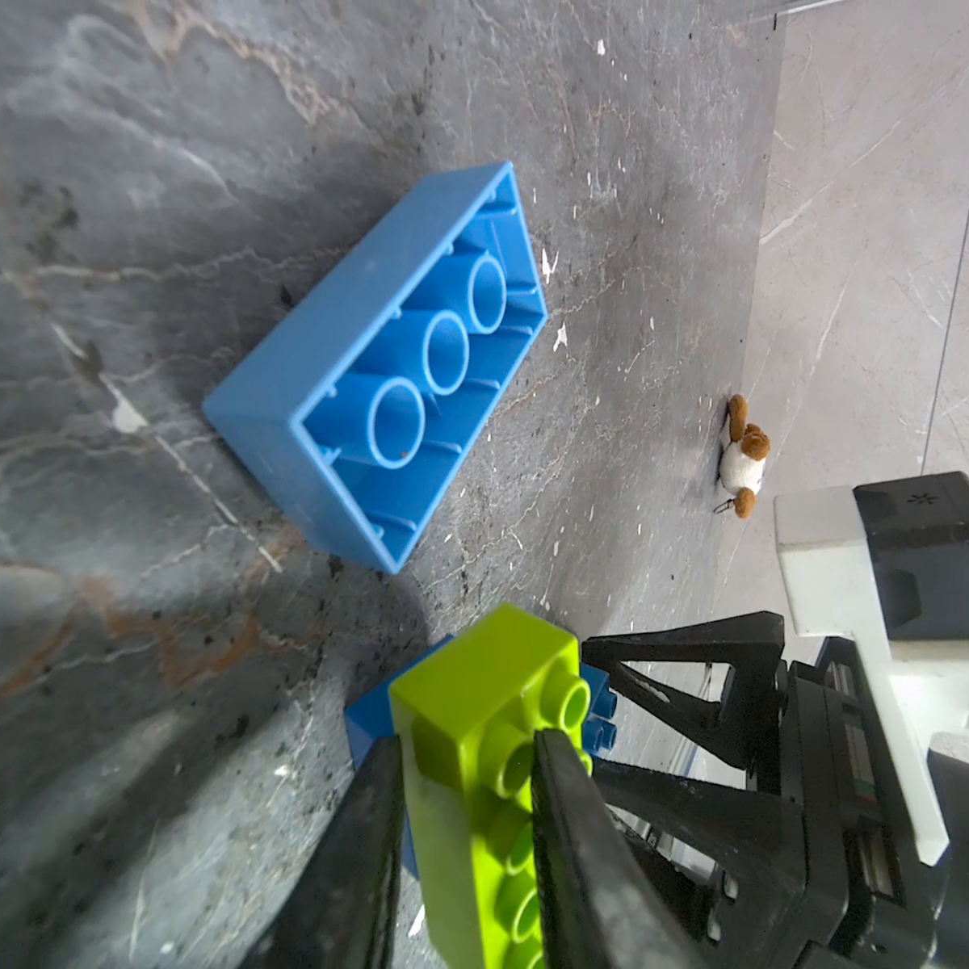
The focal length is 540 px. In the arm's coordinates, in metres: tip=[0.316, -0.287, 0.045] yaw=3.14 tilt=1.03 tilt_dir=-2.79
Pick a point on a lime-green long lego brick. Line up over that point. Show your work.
Lime-green long lego brick: pixel (482, 712)
Spot straight below the gripper: (466, 770)
Gap right in the image ~ -0.003 m
Gap up in the image ~ 0.013 m
Image right, in the arm's axes = (cos(yaw), sin(yaw)) = (cos(3.14), sin(3.14)) = (-1.000, 0.002)
Image up, in the arm's axes = (-sin(yaw), cos(yaw)) = (-0.002, -1.000)
Move = gap right * image right + gap up * image up = -0.003 * (-1.000, 0.002) + 0.013 * (-0.002, -1.000) = (0.003, -0.013) m
New position = tip + move = (0.316, -0.287) + (0.003, -0.013) = (0.319, -0.300) m
Length of the move = sqrt(0.003**2 + (-0.013)**2) = 0.013 m
Lined up before moving (within 0.02 m)? 0.013 < 0.02, so yes
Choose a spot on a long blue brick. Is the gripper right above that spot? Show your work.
Long blue brick: pixel (373, 369)
Spot straight below the gripper: (466, 770)
Gap right in the image ~ -0.008 m
Gap up in the image ~ 0.065 m
Image right, in the arm's axes = (cos(yaw), sin(yaw)) = (cos(3.14), sin(3.14)) = (-1.000, 0.002)
Image up, in the arm's axes = (-sin(yaw), cos(yaw)) = (-0.002, -1.000)
Move = gap right * image right + gap up * image up = -0.008 * (-1.000, 0.002) + 0.065 * (-0.002, -1.000) = (0.008, -0.065) m
New position = tip + move = (0.316, -0.287) + (0.008, -0.065) = (0.324, -0.352) m
Length of the move = sqrt(0.008**2 + (-0.065)**2) = 0.065 m
Lined up (within 0.02 m)? 0.065 >= 0.02, so no
